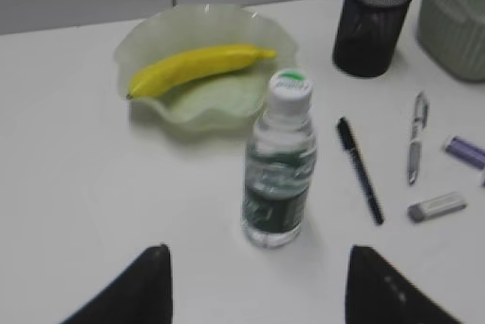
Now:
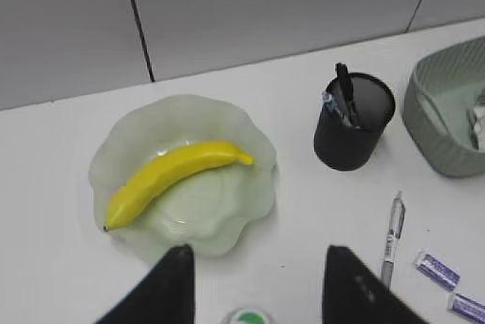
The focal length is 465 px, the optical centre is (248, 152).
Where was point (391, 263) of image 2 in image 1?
[419, 146]
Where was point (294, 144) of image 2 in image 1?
[313, 58]
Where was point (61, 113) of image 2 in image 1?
[86, 31]
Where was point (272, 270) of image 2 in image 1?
hidden
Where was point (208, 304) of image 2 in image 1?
[231, 176]
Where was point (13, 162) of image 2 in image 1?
[37, 64]
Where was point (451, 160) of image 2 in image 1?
[469, 52]
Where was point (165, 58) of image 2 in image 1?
out of view
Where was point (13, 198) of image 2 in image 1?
[34, 91]
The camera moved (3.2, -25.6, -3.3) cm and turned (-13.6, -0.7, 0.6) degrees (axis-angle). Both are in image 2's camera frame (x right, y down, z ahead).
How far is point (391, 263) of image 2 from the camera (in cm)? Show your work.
In image 1: (419, 146)
Lens distortion: small
Corrected for the turn = (419, 146) rotated by (13.6, 0.7, -0.6) degrees = (431, 31)
Shift in y = 31 − 263 = -232 px
Pixels from centre = 31 − 152 = -121 px
Depth = (focal length × move down − pixels from centre × move ahead) ÷ shift = (465 × (-25.6) − (-121) × (-3.3)) ÷ (-232) = (-11904 − 399.3) ÷ (-232) = -12303.3 ÷ (-232) = 53.0 cm
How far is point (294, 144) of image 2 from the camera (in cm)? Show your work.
In image 1: (313, 58)
Lens distortion: small
Corrected for the turn = (313, 58) rotated by (13.6, 0.7, -0.6) degrees = (323, -66)
Shift in y = -66 − 144 = -210 px
Pixels from centre = -66 − 152 = -218 px
Depth = (focal length × move down − pixels from centre × move ahead) ÷ shift = (465 × (-25.6) − (-218) × (-3.3)) ÷ (-210) = (-11904 − 719.4) ÷ (-210) = -12623.4 ÷ (-210) = 60.1 cm
